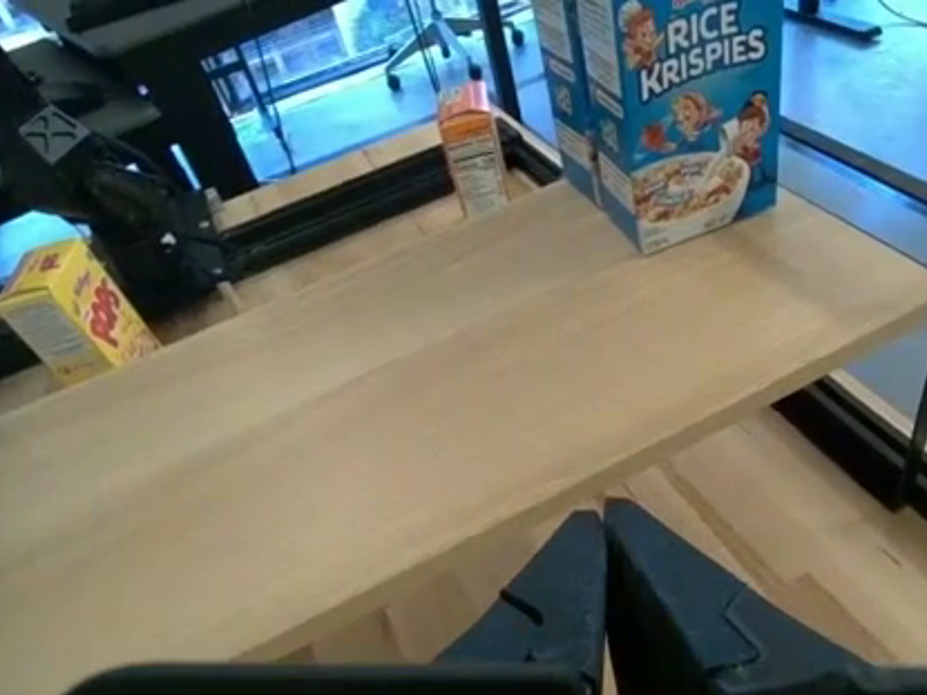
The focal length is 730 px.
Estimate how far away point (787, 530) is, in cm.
39.5
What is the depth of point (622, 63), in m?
0.282
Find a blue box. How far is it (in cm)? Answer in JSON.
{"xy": [577, 153], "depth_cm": 37.5}
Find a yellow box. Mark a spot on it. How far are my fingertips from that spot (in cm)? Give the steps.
Where the fingertips would meet: pixel (602, 525), depth: about 10.9 cm
Yellow box: pixel (70, 316), depth: about 50.9 cm
Ahead = object depth - fingertip depth = 50.9 - 10.9 = 40.0 cm
Right of the fingertips: about -33.7 cm
Down from the fingertips: about -7.9 cm
Distance = sqrt(ahead^2 + right^2 + down^2) = sqrt(40.0^2 + (-33.7)^2 + (-7.9)^2) = 52.9 cm
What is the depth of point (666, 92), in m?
0.293
